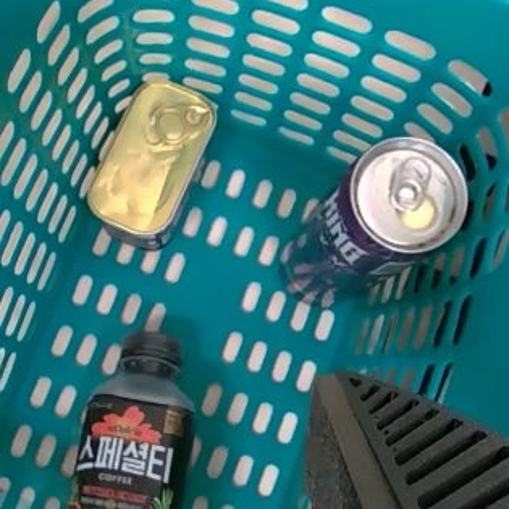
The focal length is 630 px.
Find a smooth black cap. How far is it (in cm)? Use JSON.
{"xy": [139, 344], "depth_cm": 38.5}
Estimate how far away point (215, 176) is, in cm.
44.1
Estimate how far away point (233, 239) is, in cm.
43.6
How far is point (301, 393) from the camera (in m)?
0.424
